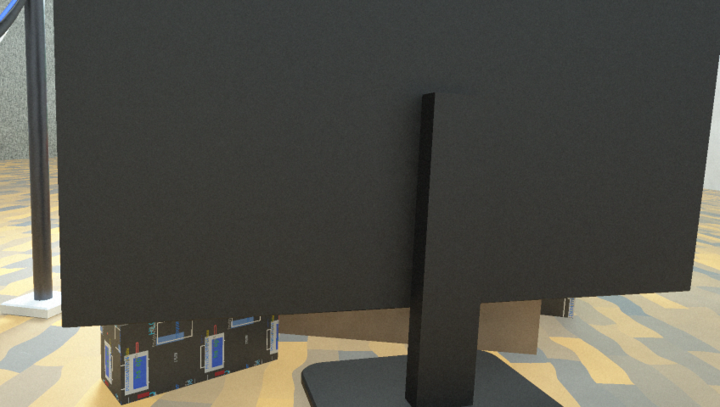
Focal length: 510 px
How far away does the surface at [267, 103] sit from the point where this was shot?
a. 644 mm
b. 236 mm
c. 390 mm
c. 390 mm

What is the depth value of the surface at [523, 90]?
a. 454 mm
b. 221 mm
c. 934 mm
a. 454 mm

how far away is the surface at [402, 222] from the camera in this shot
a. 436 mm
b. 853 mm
a. 436 mm

